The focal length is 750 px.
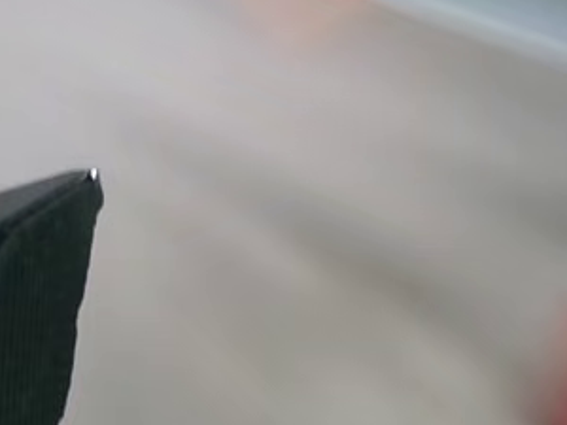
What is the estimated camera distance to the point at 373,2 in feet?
2.45

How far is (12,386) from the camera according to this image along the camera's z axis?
0.241 ft

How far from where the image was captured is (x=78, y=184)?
0.315 feet

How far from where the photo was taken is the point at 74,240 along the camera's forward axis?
0.09 metres
